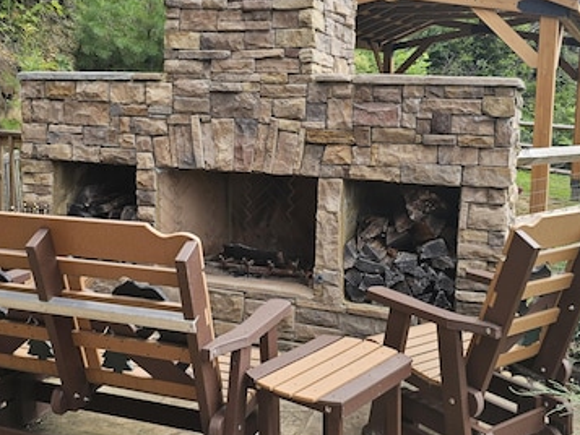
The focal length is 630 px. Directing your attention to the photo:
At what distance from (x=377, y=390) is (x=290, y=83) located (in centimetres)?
208

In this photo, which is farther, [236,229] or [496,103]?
[236,229]

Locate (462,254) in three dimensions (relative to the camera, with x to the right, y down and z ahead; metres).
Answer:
(0.94, 0.19, 3.52)

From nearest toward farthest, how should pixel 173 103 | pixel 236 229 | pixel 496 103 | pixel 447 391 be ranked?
pixel 447 391 → pixel 496 103 → pixel 173 103 → pixel 236 229

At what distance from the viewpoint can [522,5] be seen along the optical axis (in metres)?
6.12

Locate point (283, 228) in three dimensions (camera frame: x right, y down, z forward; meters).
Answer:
(-0.05, 0.07, 4.71)

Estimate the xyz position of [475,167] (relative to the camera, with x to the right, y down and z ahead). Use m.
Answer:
(0.98, -0.27, 3.39)

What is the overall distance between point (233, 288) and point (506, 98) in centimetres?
196

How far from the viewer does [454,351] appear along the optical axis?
2.33 metres

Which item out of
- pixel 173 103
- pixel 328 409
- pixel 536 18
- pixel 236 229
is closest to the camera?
pixel 328 409

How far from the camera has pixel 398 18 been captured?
8044 mm

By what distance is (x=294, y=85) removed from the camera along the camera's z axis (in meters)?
3.64

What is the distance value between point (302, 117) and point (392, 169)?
23.4 inches

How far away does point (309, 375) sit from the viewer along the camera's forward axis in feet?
6.96

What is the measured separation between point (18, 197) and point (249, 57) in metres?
2.59

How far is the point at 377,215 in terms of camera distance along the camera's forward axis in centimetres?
421

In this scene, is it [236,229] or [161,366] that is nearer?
[161,366]

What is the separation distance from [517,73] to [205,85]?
1131 centimetres

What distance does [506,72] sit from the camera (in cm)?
1314

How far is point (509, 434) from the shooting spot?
2543mm

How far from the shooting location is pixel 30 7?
22.9 ft

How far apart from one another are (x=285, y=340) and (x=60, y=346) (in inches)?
79.1

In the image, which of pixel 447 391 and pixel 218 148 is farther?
pixel 218 148
